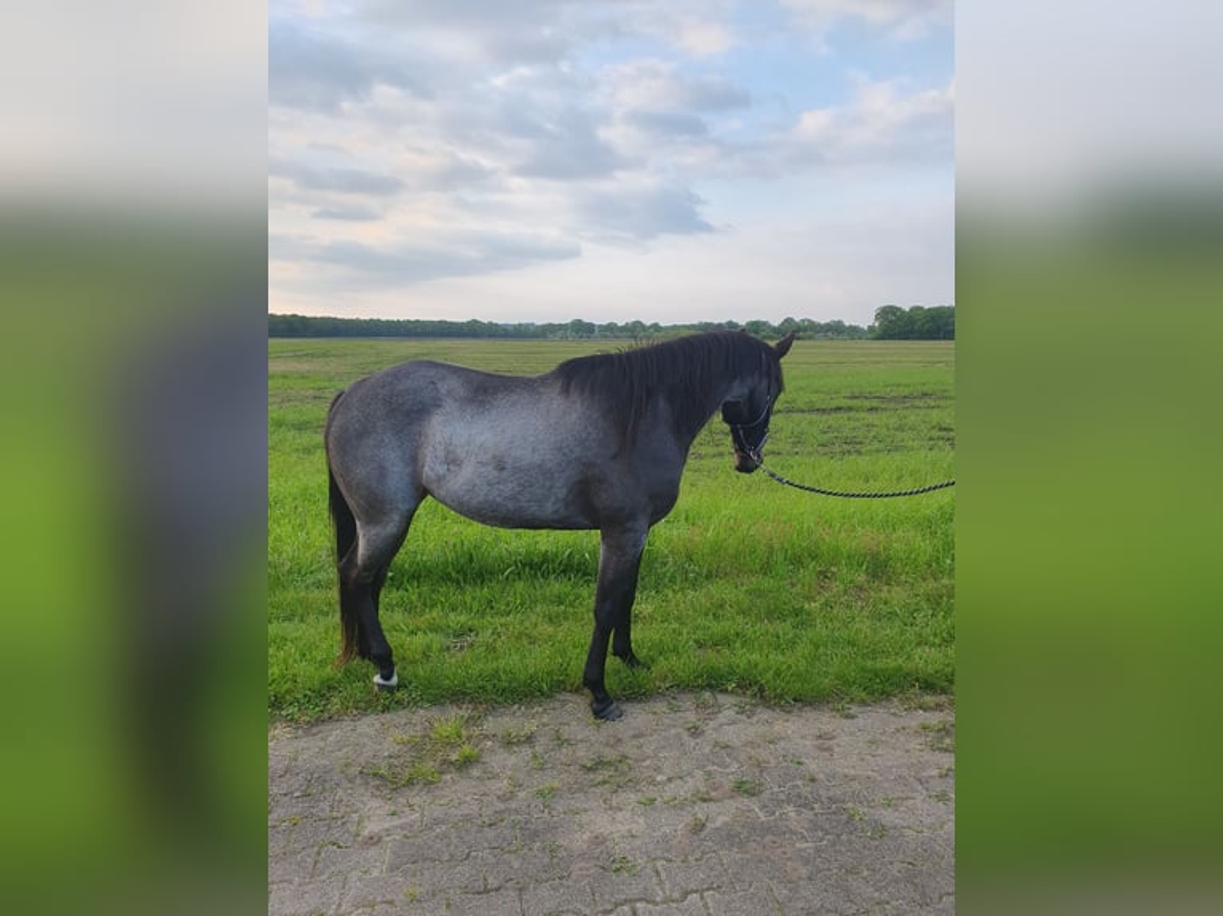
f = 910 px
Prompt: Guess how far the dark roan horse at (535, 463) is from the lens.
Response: About 154.8 in

